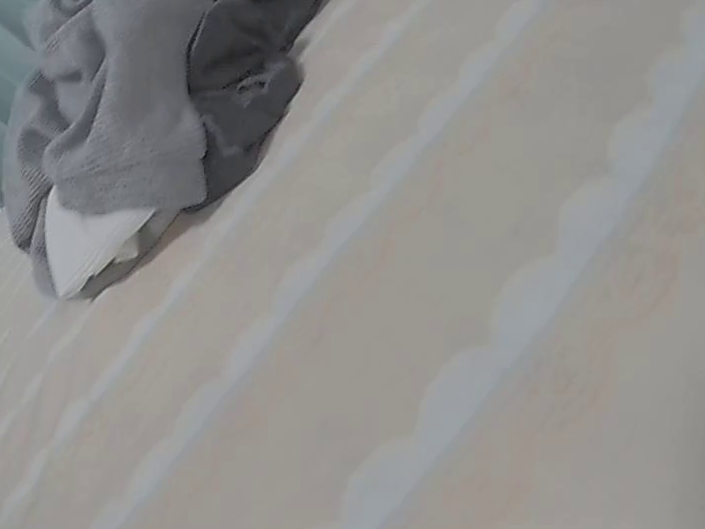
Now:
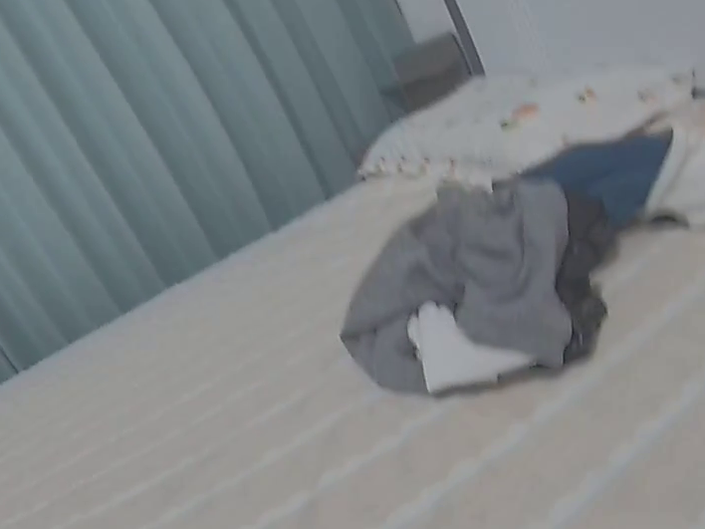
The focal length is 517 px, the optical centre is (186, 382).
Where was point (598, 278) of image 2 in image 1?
[308, 31]
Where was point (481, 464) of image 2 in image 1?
[92, 402]
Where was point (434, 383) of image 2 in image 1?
[66, 284]
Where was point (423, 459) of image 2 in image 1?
[50, 405]
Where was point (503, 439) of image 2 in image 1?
[123, 352]
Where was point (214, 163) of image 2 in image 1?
[7, 63]
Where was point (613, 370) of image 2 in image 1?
[280, 176]
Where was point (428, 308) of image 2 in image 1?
[57, 180]
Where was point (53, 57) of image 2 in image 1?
out of view
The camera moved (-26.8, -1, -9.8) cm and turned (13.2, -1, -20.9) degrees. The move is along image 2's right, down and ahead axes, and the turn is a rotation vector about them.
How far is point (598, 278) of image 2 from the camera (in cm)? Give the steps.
Match in image 1: (308, 31)
Lens distortion: too large to triangulate
Estimated depth ≈ 43.3 cm
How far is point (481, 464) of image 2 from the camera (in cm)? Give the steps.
Match in image 1: (92, 402)
Lens distortion: too large to triangulate
Estimated depth ≈ 34.5 cm
